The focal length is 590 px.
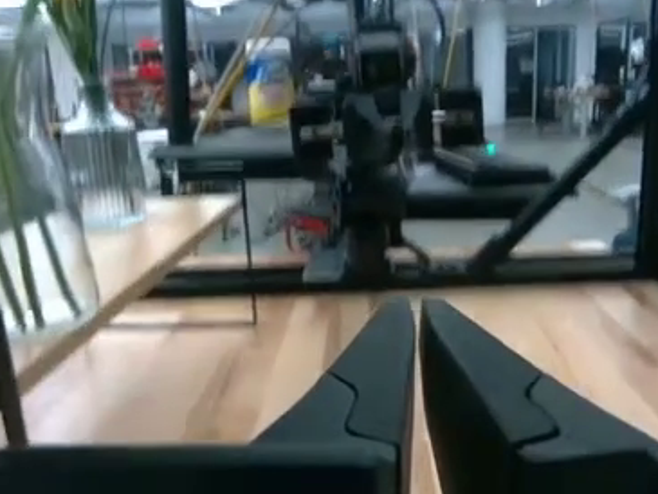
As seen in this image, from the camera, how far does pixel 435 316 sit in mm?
95

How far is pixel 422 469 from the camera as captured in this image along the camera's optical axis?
1.531 feet

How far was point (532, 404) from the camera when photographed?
0.215 ft

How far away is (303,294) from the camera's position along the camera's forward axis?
2.572 feet

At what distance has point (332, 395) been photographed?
69 millimetres

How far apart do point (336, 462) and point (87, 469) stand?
0.015 m

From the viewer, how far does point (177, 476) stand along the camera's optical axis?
0.036 meters

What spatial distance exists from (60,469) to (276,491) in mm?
13

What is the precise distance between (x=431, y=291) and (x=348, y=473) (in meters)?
0.726

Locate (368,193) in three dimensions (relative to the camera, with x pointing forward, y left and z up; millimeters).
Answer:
(620, -43, 57)

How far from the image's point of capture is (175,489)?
0.036 metres

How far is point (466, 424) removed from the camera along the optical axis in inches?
2.95

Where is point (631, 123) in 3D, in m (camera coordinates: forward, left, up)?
(0.662, -0.359, 0.146)

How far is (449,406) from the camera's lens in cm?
8.1

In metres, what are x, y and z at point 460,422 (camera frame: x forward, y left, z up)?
(0.077, -0.017, -0.023)
